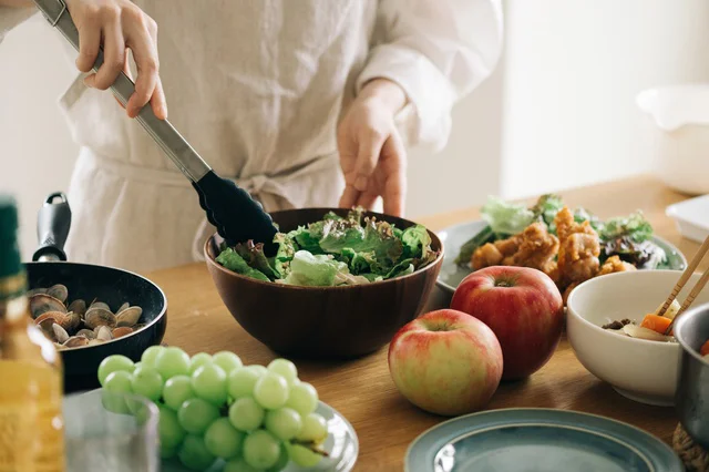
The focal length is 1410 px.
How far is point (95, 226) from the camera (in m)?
1.663
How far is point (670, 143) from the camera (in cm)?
178.5
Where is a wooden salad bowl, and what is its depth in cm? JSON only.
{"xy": [322, 306], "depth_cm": 118.9}
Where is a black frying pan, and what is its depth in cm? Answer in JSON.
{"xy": [89, 290], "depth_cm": 124.6}
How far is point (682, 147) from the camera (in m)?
1.769
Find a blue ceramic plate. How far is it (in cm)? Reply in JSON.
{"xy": [476, 227], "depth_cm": 154.3}
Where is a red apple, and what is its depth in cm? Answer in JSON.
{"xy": [445, 362], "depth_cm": 113.0}
